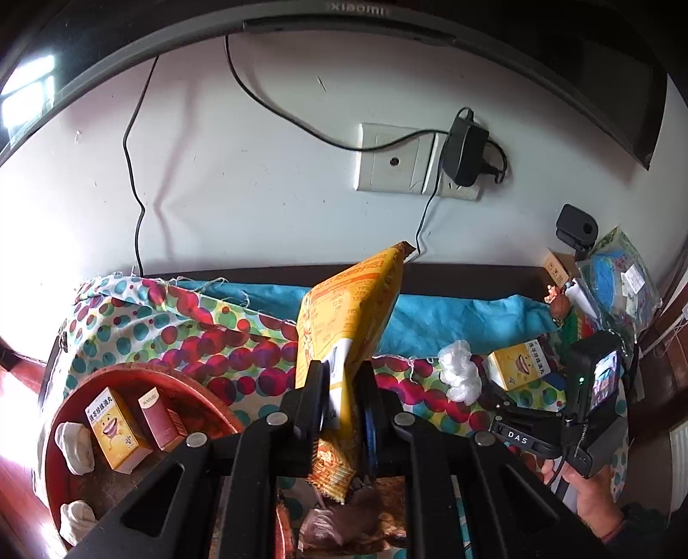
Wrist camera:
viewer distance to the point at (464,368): 9.9 in
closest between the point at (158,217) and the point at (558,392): the point at (558,392)
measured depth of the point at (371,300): 4.3 in
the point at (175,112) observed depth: 7.9 in
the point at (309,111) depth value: 9.4 in
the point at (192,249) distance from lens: 13.6 in
